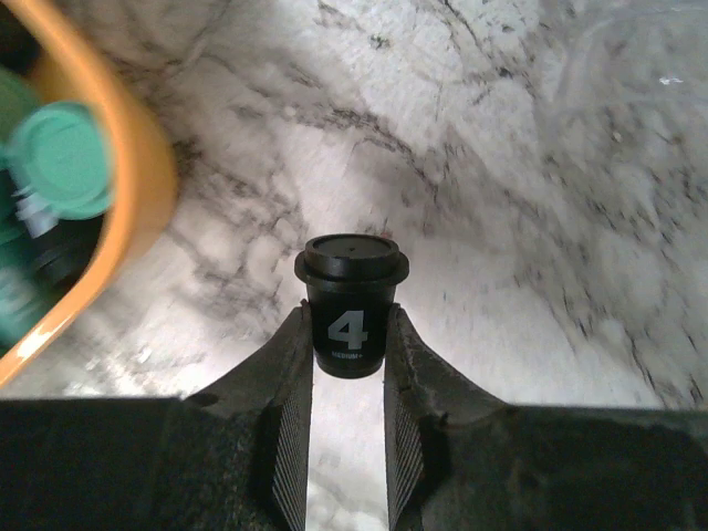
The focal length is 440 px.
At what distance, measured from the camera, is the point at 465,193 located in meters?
0.18

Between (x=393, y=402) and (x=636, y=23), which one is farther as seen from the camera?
(x=636, y=23)

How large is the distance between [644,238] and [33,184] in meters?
0.24

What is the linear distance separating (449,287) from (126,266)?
0.13 metres

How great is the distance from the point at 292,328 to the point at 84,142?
88 mm

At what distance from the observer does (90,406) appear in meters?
0.03

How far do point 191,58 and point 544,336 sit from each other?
19.1 cm

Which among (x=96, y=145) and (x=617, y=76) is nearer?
(x=96, y=145)

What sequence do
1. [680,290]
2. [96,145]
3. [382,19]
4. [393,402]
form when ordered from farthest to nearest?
[680,290] > [382,19] > [96,145] > [393,402]

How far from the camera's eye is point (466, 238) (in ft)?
0.61

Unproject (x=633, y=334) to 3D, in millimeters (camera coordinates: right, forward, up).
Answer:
(126, 196, -30)

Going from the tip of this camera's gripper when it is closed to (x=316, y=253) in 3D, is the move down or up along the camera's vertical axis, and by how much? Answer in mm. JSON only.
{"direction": "up", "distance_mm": 22}

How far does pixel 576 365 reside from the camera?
199 millimetres

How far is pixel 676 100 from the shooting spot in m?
0.18

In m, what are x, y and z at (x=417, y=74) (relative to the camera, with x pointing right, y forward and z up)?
(0.025, 0.174, 0.078)

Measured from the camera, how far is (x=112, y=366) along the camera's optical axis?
194 millimetres

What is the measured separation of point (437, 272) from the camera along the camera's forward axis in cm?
18.9

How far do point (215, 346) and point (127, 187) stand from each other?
0.10 meters

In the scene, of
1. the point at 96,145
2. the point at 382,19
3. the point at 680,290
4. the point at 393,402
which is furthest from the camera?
the point at 680,290

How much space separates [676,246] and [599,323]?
4.7 centimetres

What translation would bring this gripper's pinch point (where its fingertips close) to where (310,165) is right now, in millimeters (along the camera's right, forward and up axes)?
(-14, 31, 60)

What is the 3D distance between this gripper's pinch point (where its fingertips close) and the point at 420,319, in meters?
0.06

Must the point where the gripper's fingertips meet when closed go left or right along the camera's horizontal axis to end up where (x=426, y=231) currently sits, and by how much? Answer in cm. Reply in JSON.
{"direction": "right", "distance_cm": 3.5}

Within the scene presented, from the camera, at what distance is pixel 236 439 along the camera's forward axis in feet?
0.16

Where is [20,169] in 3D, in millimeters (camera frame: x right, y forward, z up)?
(-108, 138, 32)

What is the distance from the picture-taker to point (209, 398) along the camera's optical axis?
7.5 centimetres
